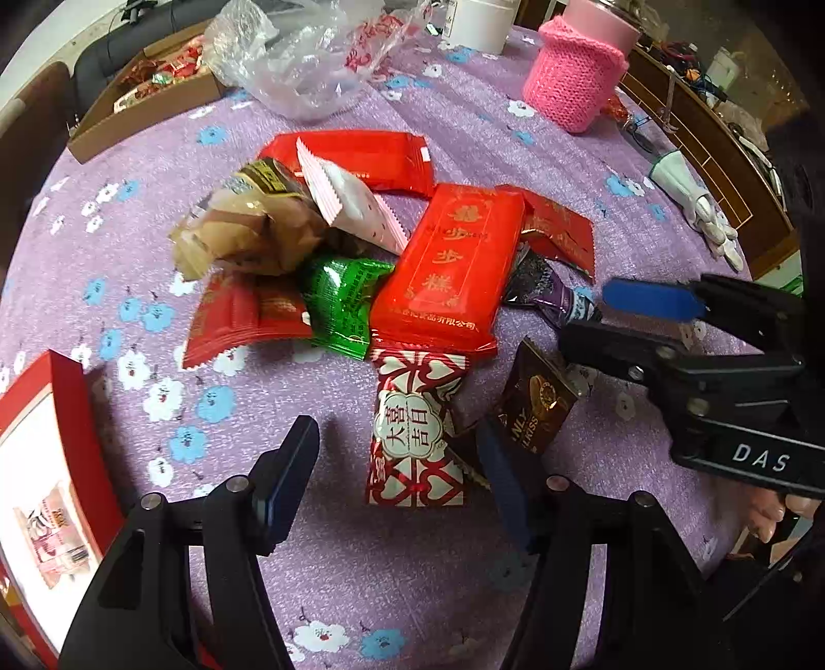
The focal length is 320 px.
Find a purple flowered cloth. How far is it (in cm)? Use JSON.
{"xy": [367, 587], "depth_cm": 11.1}
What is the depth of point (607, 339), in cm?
9.7
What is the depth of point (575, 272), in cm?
17.5
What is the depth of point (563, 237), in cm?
16.3
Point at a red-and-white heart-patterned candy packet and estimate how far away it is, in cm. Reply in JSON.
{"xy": [413, 471], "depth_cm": 12.2}
